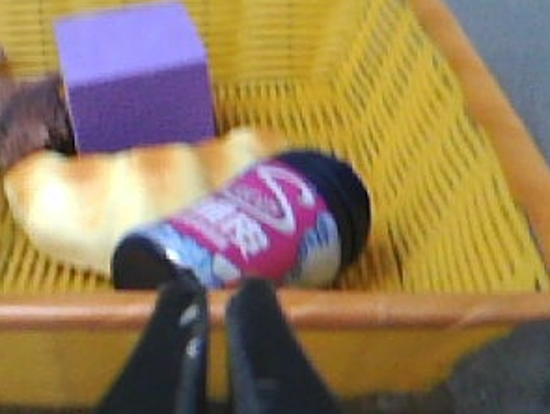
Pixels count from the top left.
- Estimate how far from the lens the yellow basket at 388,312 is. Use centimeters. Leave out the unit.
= 22
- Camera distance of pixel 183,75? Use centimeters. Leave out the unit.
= 37
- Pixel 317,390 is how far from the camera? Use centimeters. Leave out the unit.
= 9
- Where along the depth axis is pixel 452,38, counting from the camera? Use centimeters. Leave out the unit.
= 35
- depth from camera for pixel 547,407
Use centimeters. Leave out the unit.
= 30
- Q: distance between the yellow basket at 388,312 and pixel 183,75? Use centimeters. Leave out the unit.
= 18
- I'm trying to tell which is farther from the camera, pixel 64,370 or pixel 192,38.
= pixel 192,38
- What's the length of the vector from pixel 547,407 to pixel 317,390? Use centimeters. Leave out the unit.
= 23
